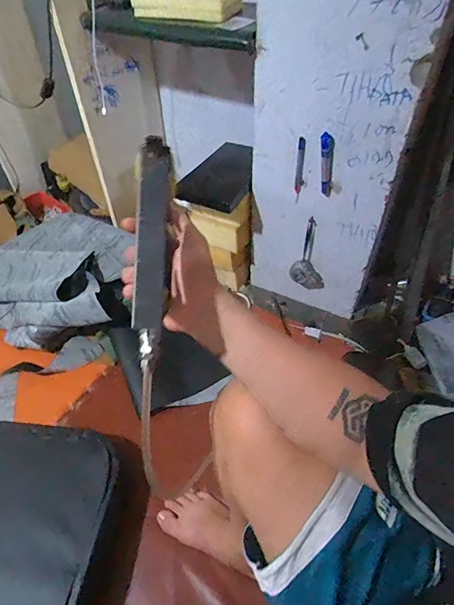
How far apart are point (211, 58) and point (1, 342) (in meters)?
0.912

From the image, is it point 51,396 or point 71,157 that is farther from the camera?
point 71,157

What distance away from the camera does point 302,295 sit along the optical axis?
1129 mm

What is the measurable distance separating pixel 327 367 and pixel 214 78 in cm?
88.3

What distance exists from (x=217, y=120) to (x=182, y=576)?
3.549 feet

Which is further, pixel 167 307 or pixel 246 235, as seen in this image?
pixel 246 235

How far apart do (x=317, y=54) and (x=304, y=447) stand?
67.5 centimetres

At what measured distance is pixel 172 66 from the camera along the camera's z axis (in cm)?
107.5

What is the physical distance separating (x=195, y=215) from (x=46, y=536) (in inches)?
29.59

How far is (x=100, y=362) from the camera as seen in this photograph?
1021mm

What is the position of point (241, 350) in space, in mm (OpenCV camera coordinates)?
(15, 50, 420)

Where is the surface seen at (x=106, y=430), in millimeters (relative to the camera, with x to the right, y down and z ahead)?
(-288, 306, 950)

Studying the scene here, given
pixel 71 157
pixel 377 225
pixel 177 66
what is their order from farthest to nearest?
pixel 71 157 → pixel 177 66 → pixel 377 225

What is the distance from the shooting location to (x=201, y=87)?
1066 millimetres

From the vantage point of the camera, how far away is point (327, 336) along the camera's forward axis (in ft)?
3.450

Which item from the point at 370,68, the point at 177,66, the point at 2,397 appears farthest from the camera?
the point at 177,66

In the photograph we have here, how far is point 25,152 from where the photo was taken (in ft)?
4.397

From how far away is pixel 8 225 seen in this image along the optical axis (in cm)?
132.0

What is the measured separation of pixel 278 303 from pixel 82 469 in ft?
2.187

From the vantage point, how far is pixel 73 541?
2.166 feet

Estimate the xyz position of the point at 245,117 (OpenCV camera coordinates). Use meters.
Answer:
(0.048, -0.486, 1.039)

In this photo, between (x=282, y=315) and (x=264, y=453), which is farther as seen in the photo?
(x=282, y=315)

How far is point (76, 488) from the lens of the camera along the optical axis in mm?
718
